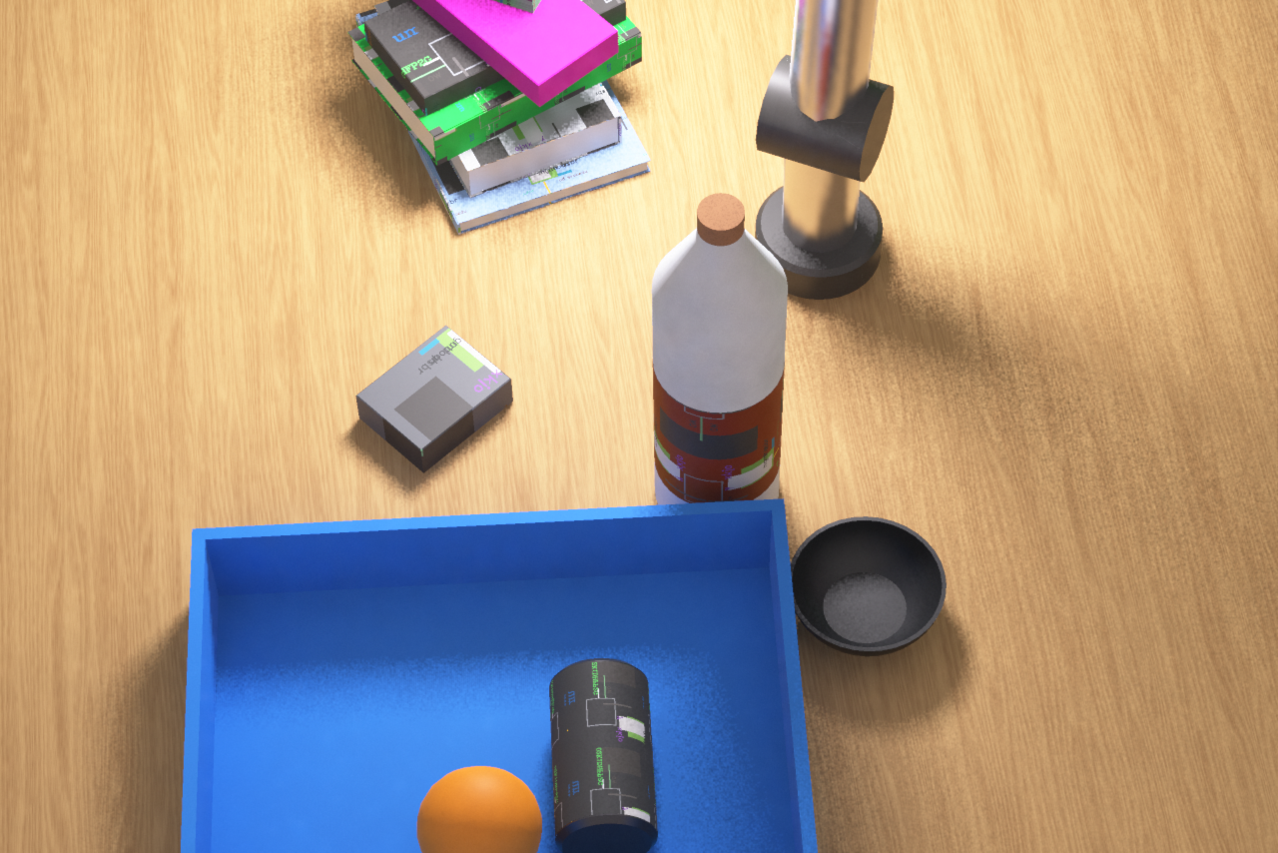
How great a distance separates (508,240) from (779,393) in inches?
13.39

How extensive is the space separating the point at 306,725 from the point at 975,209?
0.651 m

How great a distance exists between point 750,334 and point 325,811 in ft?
1.391

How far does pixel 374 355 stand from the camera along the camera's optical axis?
2264 mm

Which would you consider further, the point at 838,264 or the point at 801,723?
the point at 838,264

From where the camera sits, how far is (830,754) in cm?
207.0

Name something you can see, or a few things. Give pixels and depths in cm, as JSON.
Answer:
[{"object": "can", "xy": [602, 758], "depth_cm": 199.2}, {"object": "bottle", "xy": [718, 363], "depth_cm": 199.6}]

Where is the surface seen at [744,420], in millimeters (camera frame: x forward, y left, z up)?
(2053, -70, 4)

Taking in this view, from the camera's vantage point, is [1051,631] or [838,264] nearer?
[1051,631]

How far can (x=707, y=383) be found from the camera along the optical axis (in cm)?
201.5

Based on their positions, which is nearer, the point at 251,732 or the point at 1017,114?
the point at 251,732

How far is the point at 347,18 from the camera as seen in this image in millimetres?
2453

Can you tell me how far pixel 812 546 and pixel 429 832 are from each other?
347 millimetres

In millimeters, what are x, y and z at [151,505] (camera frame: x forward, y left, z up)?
(2191, 345, -56)

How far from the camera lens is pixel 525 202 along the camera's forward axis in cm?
233.2

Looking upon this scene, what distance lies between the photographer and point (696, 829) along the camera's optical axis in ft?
6.679

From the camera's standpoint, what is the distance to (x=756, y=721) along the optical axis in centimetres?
208.2

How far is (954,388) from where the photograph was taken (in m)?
2.240
